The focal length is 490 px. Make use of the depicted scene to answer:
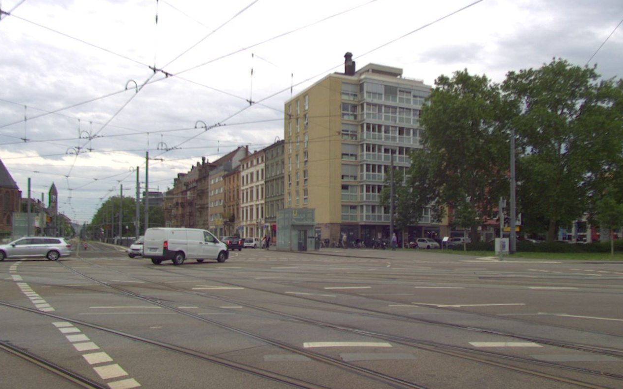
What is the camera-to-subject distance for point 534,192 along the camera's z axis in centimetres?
4906

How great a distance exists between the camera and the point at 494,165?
170 ft

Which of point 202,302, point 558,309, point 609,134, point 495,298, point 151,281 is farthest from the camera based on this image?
point 609,134

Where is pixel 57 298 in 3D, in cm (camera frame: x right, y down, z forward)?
(-594, 237, 1111)

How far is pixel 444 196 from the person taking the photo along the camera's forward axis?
60679 millimetres

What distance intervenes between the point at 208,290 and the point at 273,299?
257 cm

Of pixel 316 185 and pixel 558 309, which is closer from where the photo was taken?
pixel 558 309

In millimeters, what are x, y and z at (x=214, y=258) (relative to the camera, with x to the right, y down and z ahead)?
(-5376, 3435, 26765)

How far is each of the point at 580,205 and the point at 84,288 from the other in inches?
2453

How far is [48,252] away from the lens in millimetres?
28587

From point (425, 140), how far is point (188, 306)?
54.8 metres

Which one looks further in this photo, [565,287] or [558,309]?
[565,287]

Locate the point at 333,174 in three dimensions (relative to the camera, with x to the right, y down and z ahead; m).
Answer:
(2.87, -2.56, 65.81)

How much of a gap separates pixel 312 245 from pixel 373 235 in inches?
823

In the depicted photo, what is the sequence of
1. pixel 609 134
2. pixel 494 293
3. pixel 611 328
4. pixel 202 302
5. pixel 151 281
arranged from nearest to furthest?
pixel 611 328 < pixel 202 302 < pixel 494 293 < pixel 151 281 < pixel 609 134

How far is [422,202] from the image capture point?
193 feet

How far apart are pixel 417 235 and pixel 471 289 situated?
59198 mm

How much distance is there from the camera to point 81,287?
1380 centimetres

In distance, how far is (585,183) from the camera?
50158mm

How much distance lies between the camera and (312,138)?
70.3m

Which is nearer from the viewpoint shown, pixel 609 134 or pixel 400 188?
pixel 609 134

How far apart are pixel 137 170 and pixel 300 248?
21267 mm

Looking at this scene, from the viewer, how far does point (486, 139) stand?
2011 inches
